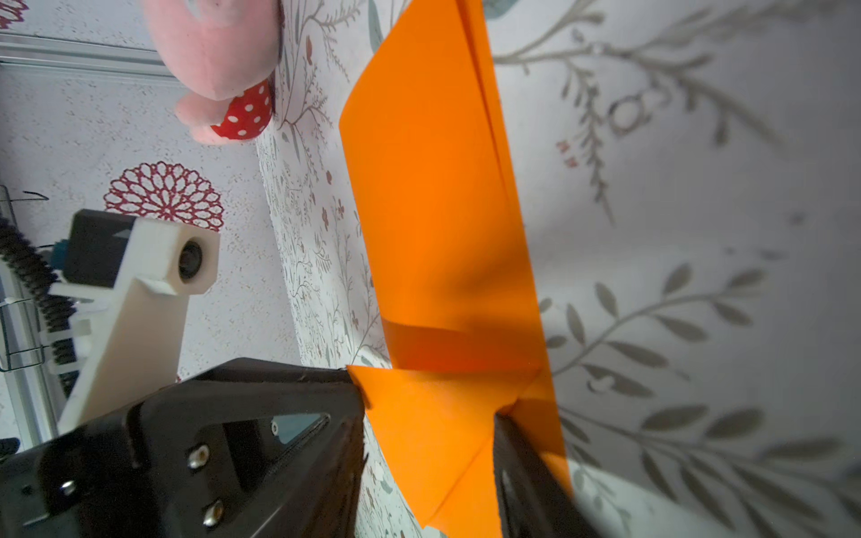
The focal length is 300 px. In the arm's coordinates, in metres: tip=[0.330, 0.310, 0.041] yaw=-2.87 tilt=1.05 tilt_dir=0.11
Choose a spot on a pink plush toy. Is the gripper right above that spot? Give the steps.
Pink plush toy: at (216, 38)
Spot straight below the gripper: (473, 408)
Error right in the picture ≈ -0.216 m
Error up in the picture ≈ 0.147 m
Picture right, in the arm's axes = (cos(yaw), sin(yaw)) = (cos(-2.87), sin(-2.87)) = (-0.963, -0.268)
Picture up, in the arm's axes = (-sin(yaw), cos(yaw)) = (0.268, -0.963)
Move = error right × picture right + error up × picture up = -0.216 × (-0.963, -0.268) + 0.147 × (0.268, -0.963) = (0.247, -0.084) m
Target = tip + move = (0.330, 0.310) + (0.247, -0.084) = (0.577, 0.226) m
Length of the move = √(0.247² + (-0.084)²) = 0.261 m
Lined up (within 0.02 m)? 0.261 ≥ 0.02, so no
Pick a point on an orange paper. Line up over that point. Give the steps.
Orange paper: at (423, 127)
Spot straight below the gripper: (473, 408)
Error right in the picture ≈ -0.032 m
Error up in the picture ≈ 0.085 m
Picture right, in the arm's axes = (cos(yaw), sin(yaw)) = (cos(-2.87), sin(-2.87)) = (-0.963, -0.268)
Picture up, in the arm's axes = (-sin(yaw), cos(yaw)) = (0.268, -0.963)
Move = error right × picture right + error up × picture up = -0.032 × (-0.963, -0.268) + 0.085 × (0.268, -0.963) = (0.054, -0.073) m
Target = tip + move = (0.330, 0.310) + (0.054, -0.073) = (0.384, 0.237) m
Length of the move = √(0.054² + (-0.073)²) = 0.091 m
Lined up before the move (within 0.02 m)? 0.091 ≥ 0.02, so no
